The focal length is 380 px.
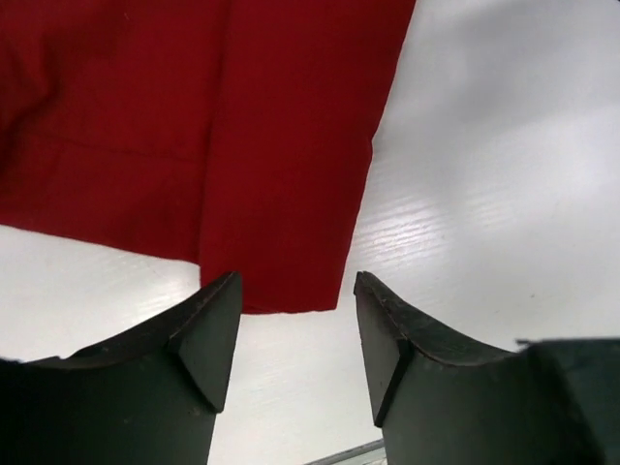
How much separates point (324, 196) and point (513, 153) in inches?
5.63

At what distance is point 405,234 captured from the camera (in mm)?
265

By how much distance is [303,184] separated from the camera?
219 millimetres

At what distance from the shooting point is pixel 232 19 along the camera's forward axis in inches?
8.07

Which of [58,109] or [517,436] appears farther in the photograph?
[58,109]

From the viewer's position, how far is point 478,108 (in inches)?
9.94

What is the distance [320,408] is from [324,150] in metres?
0.192

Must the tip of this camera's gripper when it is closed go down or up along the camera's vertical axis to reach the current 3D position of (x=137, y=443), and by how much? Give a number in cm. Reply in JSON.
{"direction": "down", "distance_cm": 2.2}

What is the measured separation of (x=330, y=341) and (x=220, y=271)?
10.1cm

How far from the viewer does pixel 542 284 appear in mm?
285

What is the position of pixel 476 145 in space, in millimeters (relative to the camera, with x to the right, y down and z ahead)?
(112, -63, 258)

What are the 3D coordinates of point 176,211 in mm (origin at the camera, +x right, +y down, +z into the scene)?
(-83, -16, 230)

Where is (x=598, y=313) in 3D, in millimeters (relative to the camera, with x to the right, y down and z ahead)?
(225, 59, 295)

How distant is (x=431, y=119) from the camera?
0.251 metres

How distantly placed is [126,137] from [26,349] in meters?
0.161

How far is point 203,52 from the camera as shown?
0.218 meters

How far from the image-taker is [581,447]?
0.033 metres

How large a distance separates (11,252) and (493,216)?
324mm

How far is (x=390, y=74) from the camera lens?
0.737ft

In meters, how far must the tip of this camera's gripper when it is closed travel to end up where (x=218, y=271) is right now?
0.092

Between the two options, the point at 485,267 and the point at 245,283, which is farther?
the point at 485,267

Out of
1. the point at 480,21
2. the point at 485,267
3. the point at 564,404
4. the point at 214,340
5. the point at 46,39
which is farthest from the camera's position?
the point at 485,267

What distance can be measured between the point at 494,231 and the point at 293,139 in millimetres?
161

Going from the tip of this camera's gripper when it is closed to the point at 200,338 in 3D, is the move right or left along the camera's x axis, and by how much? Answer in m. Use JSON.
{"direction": "left", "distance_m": 0.024}

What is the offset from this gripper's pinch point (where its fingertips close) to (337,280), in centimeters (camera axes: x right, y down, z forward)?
(2.2, 1.1, 9.0)

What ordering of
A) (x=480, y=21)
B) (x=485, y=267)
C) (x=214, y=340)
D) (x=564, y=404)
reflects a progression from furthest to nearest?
(x=485, y=267) > (x=480, y=21) > (x=214, y=340) > (x=564, y=404)

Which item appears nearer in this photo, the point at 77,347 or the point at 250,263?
the point at 250,263
